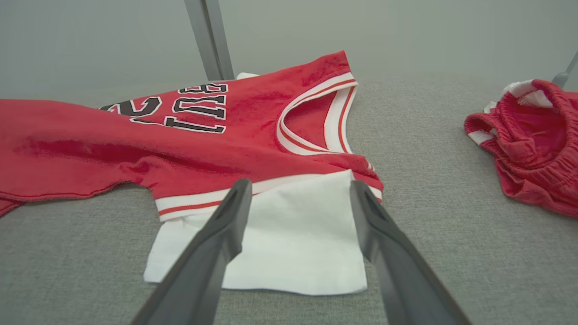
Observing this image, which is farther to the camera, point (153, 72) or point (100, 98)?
point (153, 72)

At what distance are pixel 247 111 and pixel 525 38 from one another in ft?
2.616

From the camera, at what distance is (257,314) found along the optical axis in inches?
5.50

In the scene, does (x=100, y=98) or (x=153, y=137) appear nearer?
(x=153, y=137)

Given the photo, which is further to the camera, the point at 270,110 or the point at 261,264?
the point at 270,110

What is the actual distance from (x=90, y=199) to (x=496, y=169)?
349 millimetres

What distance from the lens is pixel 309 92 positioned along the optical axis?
0.280 m

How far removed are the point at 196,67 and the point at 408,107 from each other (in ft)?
1.942

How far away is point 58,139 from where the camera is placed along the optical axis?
0.220 meters

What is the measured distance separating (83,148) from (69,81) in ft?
2.290

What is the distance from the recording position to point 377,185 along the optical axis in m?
0.180

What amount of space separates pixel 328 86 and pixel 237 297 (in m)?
0.226

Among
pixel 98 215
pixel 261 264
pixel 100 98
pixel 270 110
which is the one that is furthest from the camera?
pixel 100 98

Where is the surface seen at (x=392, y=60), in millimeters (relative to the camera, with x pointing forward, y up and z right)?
(665, 275, 280)

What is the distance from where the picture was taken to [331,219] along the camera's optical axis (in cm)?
16.2

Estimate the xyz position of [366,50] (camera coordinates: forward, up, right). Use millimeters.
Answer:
(651, 295, 203)

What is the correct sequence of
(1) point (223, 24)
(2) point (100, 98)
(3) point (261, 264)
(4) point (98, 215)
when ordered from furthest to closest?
1. (1) point (223, 24)
2. (2) point (100, 98)
3. (4) point (98, 215)
4. (3) point (261, 264)

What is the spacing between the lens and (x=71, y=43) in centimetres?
63.8

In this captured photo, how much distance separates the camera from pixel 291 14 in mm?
602

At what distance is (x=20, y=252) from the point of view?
17.6 cm

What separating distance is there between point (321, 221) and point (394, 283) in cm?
9.8

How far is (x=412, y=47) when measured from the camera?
0.644 metres

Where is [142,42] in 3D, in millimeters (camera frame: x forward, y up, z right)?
(641, 312, -380)
